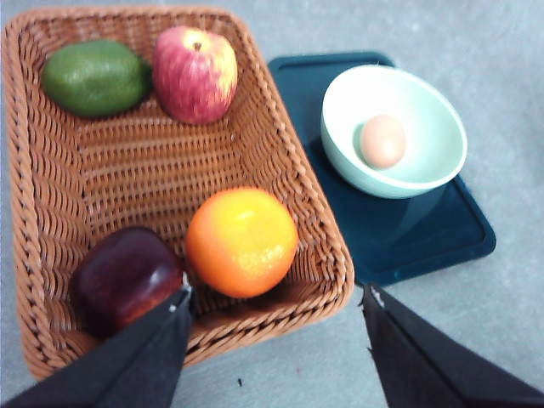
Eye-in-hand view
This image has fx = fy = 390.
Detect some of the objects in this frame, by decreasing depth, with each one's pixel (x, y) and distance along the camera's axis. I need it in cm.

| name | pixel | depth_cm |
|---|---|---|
| light green bowl | [437, 144] | 37.7 |
| brown egg | [382, 138] | 36.9 |
| dark blue tray | [388, 241] | 35.4 |
| red apple | [195, 70] | 30.0 |
| green avocado | [98, 78] | 29.9 |
| brown wicker basket | [76, 182] | 29.4 |
| orange fruit | [241, 242] | 24.6 |
| red apple | [132, 270] | 22.3 |

